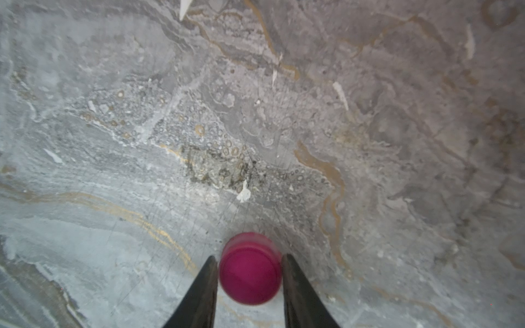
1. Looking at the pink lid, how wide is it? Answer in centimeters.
3.0 centimetres.
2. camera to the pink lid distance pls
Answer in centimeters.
8.6 centimetres.
